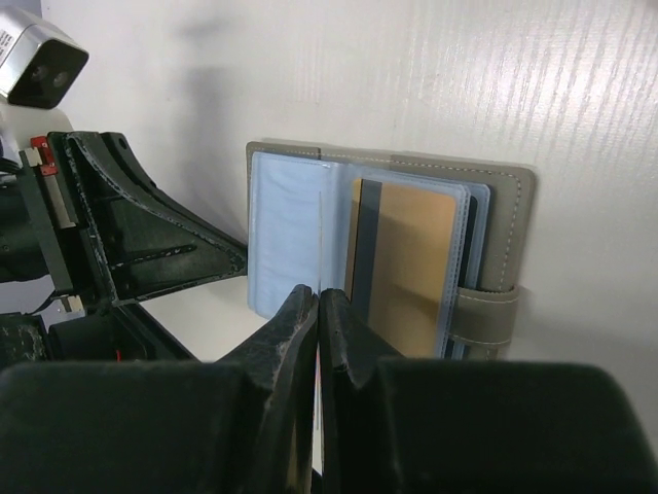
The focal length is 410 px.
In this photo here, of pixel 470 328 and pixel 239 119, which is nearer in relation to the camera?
pixel 470 328

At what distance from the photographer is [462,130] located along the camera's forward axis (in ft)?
0.507

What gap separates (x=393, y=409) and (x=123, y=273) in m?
0.232

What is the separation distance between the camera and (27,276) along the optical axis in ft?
0.781

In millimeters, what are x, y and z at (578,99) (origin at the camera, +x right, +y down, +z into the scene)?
(80, -46, 127)

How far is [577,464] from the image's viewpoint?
29 mm

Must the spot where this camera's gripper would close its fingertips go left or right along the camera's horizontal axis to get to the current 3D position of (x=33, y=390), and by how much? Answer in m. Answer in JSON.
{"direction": "left", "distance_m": 0.021}

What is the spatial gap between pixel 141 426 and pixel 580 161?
0.143 meters

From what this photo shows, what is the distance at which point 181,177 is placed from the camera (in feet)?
1.027

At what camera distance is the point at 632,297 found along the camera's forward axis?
4.89 inches

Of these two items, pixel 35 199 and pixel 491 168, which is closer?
pixel 491 168

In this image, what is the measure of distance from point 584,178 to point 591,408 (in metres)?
0.120

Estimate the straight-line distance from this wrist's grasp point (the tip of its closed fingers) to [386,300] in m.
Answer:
0.039

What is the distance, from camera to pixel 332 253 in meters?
0.192

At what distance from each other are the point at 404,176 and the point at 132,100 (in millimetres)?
299

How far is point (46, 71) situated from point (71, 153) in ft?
0.156

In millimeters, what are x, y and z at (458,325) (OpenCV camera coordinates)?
(51, 32, 156)

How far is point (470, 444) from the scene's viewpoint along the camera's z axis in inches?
1.17

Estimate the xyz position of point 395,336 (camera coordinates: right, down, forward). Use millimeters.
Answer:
(30, 40, 174)

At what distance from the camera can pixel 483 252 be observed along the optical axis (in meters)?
0.153

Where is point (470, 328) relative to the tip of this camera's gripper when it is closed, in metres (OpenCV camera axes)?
(0.058, 0.014, 0.005)

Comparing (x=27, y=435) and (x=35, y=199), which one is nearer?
(x=27, y=435)

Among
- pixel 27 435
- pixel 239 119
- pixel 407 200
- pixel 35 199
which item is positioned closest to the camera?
pixel 27 435

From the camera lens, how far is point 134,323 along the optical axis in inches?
16.84

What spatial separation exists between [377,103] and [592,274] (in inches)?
4.25

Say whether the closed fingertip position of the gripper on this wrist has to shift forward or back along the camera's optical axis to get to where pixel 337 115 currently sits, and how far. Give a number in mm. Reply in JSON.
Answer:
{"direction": "forward", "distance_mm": 47}

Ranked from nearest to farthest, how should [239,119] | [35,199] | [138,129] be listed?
1. [35,199]
2. [239,119]
3. [138,129]
